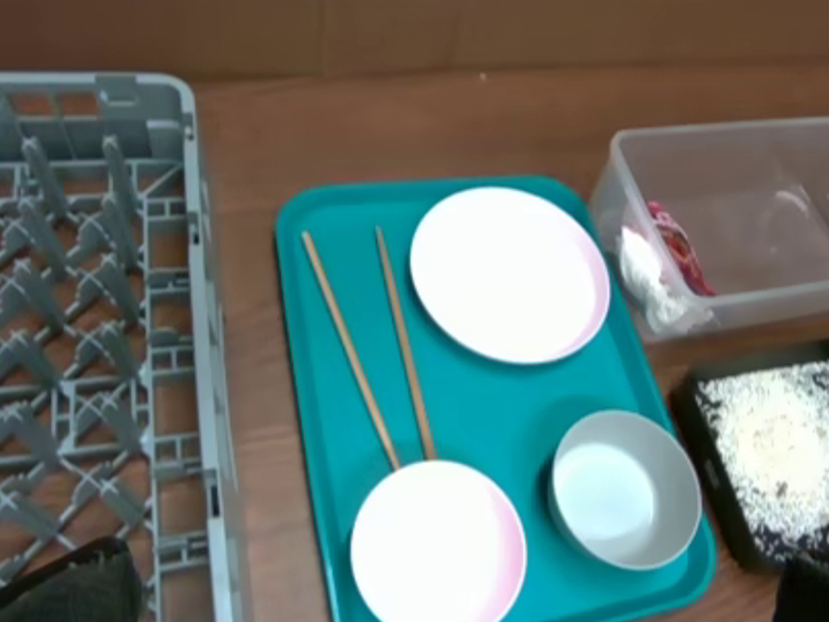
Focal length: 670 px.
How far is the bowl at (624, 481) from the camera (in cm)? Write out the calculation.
True size ≈ 11.7 cm
Edge pixels: (556, 455), (696, 525)
Apparent size = √((696 − 556)² + (525 − 455)²) = 157 px
Distance = focal length × true size / apparent size = 670 × 11.7 / 157 = 49.9 cm
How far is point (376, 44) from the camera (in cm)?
66.9
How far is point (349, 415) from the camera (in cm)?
52.3
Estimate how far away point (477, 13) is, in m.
0.670
